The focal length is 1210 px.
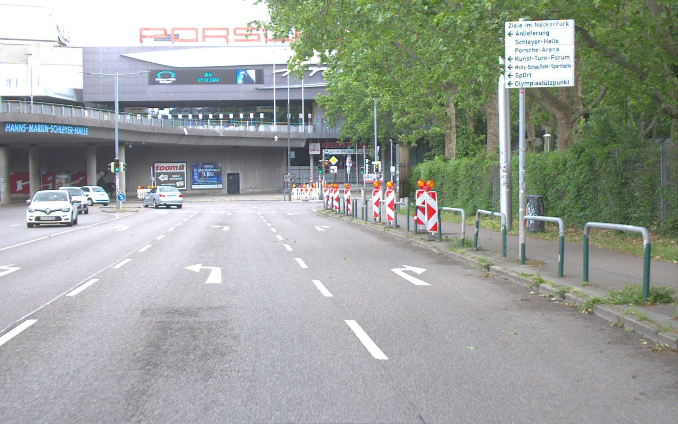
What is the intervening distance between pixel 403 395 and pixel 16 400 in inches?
108

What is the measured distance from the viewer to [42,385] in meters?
9.13

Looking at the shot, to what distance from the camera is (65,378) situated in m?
9.34

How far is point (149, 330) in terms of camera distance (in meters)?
12.5

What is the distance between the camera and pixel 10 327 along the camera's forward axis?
12.7 metres

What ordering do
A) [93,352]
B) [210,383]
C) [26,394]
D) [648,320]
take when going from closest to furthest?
[26,394] → [210,383] → [93,352] → [648,320]

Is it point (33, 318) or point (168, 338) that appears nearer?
point (168, 338)

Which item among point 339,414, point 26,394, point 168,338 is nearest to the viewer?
point 339,414

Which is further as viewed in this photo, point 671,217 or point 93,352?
point 671,217

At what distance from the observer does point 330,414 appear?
26.4 ft

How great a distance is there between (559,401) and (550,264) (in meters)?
13.1

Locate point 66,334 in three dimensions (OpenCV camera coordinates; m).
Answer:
(-2.68, 1.25, 12.02)

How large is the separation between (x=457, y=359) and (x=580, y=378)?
4.51 ft

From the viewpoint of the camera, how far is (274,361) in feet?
34.3

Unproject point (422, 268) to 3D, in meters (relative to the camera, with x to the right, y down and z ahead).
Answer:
(1.62, 1.13, 22.78)

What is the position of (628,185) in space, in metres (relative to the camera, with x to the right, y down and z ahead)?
(6.73, -0.51, 27.98)

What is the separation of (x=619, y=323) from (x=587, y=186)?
17.6 metres

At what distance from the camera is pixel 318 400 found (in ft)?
28.1

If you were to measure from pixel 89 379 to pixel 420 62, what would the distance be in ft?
156

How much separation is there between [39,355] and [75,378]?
4.03 feet

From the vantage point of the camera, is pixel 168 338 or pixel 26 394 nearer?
pixel 26 394

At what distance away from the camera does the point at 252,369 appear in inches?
393

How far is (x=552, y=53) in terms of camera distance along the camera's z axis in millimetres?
22095
